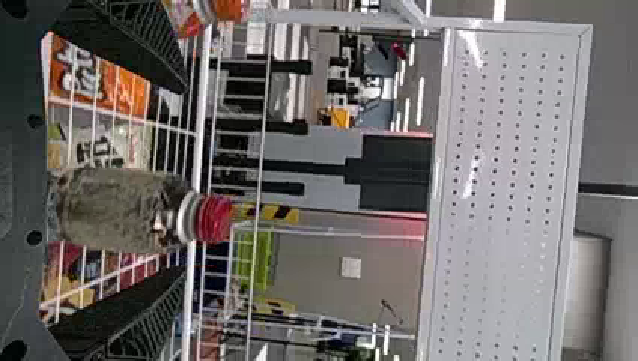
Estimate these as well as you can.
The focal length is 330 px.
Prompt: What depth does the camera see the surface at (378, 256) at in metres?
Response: 2.03 metres

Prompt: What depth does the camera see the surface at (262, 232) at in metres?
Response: 1.82 metres

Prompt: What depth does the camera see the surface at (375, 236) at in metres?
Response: 1.87 metres

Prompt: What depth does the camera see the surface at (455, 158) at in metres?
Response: 0.44 metres

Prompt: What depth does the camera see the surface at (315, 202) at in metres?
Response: 2.14 metres

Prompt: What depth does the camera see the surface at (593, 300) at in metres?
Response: 1.91 metres

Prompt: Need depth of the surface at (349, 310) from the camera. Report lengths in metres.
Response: 2.05 metres

